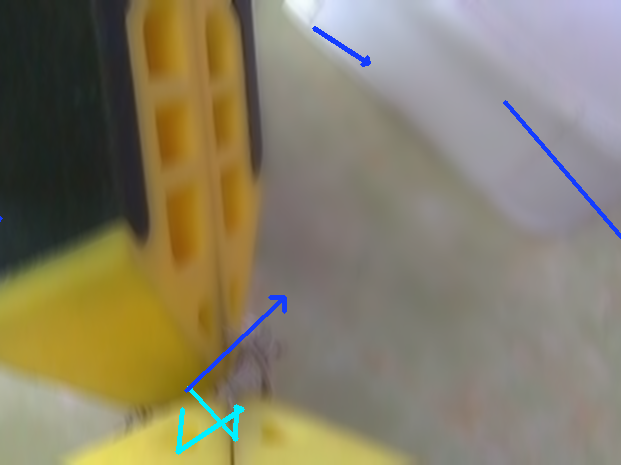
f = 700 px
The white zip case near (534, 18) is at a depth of 0.38 m.
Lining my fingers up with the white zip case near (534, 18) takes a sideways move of 0.17 m to the right.
